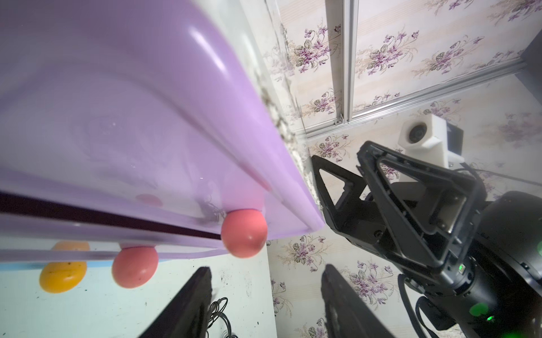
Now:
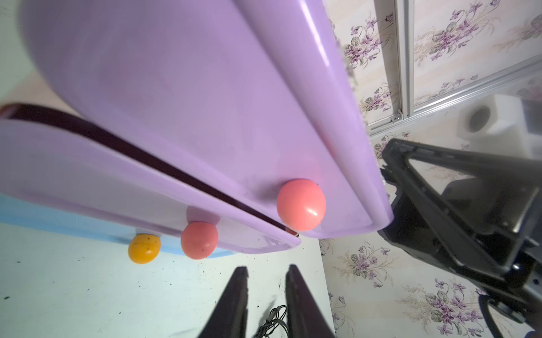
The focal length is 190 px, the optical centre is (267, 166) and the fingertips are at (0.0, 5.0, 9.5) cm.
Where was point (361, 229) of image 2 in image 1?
[300, 232]
